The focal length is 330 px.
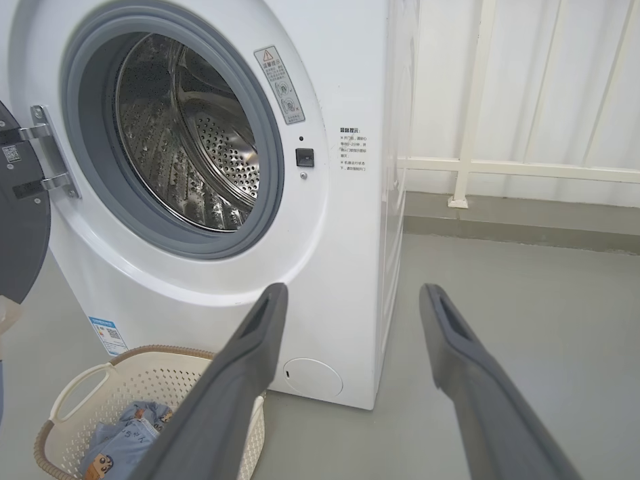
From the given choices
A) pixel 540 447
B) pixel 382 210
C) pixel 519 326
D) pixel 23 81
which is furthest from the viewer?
pixel 519 326

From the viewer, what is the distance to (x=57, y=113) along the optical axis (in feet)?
1.53

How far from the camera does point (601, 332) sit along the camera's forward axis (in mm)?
702

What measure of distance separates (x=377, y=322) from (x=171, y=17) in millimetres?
438

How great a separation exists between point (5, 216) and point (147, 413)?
1.183 feet

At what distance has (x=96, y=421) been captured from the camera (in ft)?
1.73

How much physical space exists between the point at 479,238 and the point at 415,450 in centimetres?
78.8

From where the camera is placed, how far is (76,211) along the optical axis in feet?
1.79

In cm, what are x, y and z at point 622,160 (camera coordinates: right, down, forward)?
(96.8, -25.4, 98.4)

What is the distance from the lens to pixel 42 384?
0.69 meters

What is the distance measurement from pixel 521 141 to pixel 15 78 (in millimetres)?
1240

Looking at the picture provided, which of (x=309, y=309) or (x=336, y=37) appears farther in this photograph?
(x=309, y=309)

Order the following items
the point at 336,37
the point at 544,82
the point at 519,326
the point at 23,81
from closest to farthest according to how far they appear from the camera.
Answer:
1. the point at 336,37
2. the point at 23,81
3. the point at 519,326
4. the point at 544,82

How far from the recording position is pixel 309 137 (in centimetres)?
37.5

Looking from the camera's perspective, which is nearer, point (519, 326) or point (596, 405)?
point (596, 405)

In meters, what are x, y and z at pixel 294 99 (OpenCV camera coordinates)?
(-0.027, -0.151, 0.361)

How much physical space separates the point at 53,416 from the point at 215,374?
567 mm

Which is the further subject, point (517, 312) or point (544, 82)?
point (544, 82)

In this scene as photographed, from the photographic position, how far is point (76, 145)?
0.48 meters

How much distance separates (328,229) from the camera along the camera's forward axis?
1.339ft

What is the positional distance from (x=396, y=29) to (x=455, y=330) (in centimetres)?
33.5

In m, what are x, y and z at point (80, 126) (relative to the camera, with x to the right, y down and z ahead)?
(-0.327, -0.156, 0.468)

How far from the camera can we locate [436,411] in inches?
22.72
